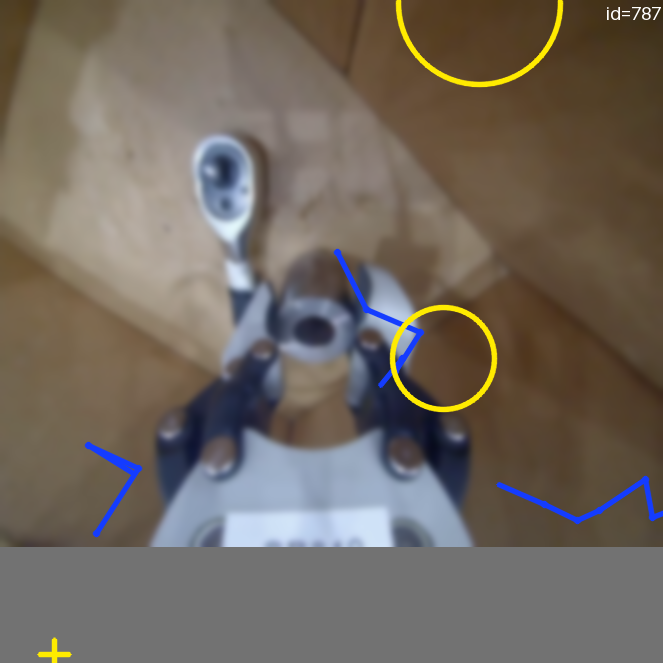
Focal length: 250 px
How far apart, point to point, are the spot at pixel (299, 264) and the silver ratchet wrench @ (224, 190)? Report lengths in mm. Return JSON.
{"value_mm": 52}
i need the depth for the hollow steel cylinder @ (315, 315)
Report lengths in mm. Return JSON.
{"value_mm": 105}
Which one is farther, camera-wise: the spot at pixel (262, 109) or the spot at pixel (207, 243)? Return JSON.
{"value": "spot at pixel (207, 243)"}
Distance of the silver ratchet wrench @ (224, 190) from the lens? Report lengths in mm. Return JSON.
{"value_mm": 119}
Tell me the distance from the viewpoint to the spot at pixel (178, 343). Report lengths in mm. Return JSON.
{"value_mm": 199}
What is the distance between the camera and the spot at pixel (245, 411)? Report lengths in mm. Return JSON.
{"value_mm": 67}
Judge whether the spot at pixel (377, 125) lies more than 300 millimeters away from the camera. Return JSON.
{"value": false}
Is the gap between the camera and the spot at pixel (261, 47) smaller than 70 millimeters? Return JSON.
{"value": false}
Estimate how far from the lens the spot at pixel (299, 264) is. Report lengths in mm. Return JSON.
{"value_mm": 133}
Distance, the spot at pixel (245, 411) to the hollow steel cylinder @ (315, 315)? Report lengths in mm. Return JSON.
{"value_mm": 46}
